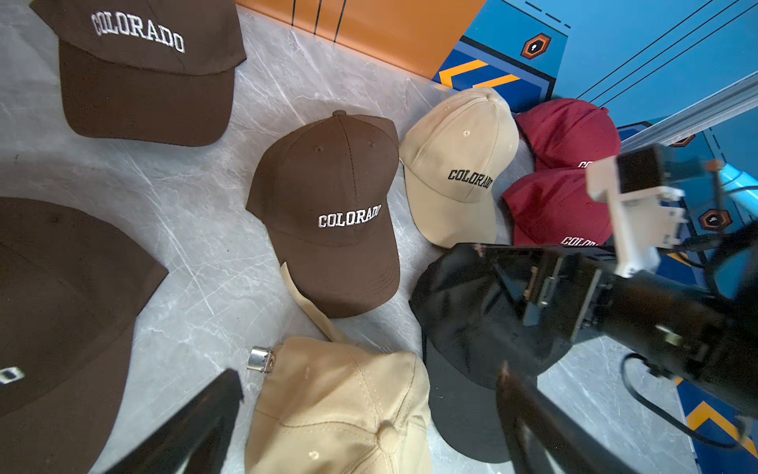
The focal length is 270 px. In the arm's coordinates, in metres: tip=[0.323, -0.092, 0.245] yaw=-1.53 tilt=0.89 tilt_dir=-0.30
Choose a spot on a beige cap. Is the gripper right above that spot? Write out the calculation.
Beige cap: pixel (459, 147)
Where the gripper would land: (301, 354)
Offset right in the picture ≈ 0.196 m
Offset up in the picture ≈ 0.249 m
Picture right, in the arm's axes = (cos(yaw), sin(yaw)) = (cos(-1.53), sin(-1.53)) = (0.041, -0.999)
Picture up, in the arm's axes = (-sin(yaw), cos(yaw)) = (0.999, 0.041)
Move = offset right · picture right + offset up · picture up = 0.196 · (0.041, -0.999) + 0.249 · (0.999, 0.041) = (0.257, -0.186) m
Goal = tip + move = (0.323, -0.092) + (0.257, -0.186) = (0.580, -0.278) m
Distance to move = √(0.257² + (-0.186)²) = 0.317 m
Lined up (within 0.02 m)? 0.317 ≥ 0.02, so no
